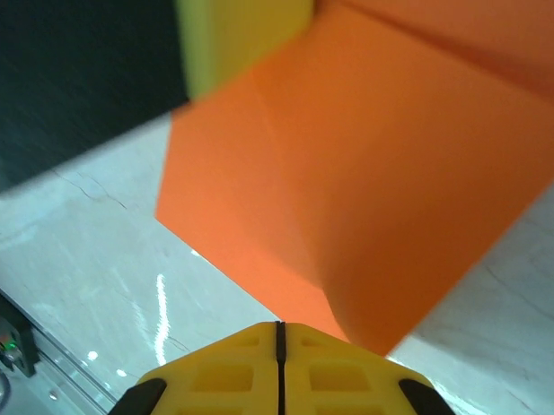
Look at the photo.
- Find the distance between the spot at pixel x=534, y=225 and the camera.
- 71 mm
- quick q: the creased sheet seen at x=380, y=190 under 150 mm from the cam?
- yes
- From this vantage point, how far off is the spot at pixel x=317, y=285?
- 106 mm
- Distance of the creased sheet seen at x=380, y=190 relative to the spot at pixel x=317, y=285?
- 37 mm
- Can you tell how far the spot at pixel x=245, y=95 is from the camera?
- 97 mm
- Tell me the distance from the viewpoint to the spot at pixel x=527, y=176.
- 69 mm
- Camera distance of the spot at pixel x=446, y=129?
- 73 mm
